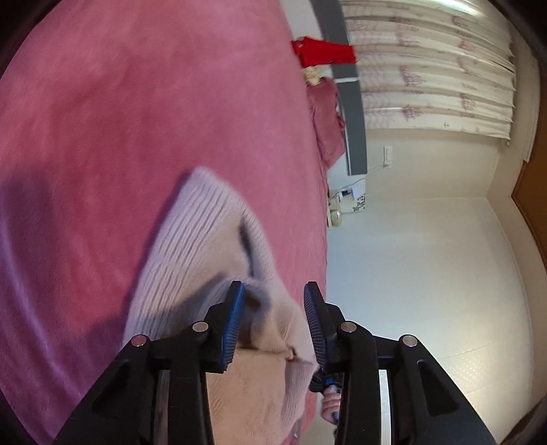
Q1. At what distance from the camera does the spot at pixel [358, 99] appear?
A1. 1.421 m

Q2. At what distance from the camera does the spot at pixel [187, 139] appear?
A2. 0.127 m

Q3. At what distance from the camera does the spot at pixel [192, 115] appear?
A3. 0.129 m

